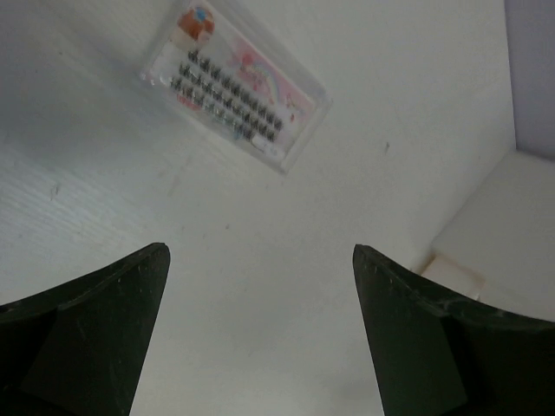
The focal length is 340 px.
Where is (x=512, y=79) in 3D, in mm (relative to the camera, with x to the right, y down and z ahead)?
(261, -143, 364)

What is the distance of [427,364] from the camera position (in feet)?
0.250

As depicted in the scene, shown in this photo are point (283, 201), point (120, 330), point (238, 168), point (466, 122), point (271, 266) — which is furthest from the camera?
point (466, 122)

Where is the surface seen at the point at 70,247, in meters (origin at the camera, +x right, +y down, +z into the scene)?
(-0.119, 0.021, 0.201)

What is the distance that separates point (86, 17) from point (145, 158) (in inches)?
2.94

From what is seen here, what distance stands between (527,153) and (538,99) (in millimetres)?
94

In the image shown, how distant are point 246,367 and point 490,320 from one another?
32.3cm

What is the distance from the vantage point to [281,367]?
383mm

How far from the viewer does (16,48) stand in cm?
15.1

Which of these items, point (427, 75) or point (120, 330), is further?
point (427, 75)

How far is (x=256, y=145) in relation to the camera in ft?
0.782

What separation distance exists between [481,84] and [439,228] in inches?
7.00

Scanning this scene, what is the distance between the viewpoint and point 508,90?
38.1 centimetres

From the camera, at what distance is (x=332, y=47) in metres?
0.237

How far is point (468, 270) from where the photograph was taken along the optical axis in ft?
1.321

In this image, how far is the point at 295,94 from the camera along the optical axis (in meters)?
0.238

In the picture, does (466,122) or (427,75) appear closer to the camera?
(427,75)

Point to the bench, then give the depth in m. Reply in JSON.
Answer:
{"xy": [363, 173], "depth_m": 0.314}
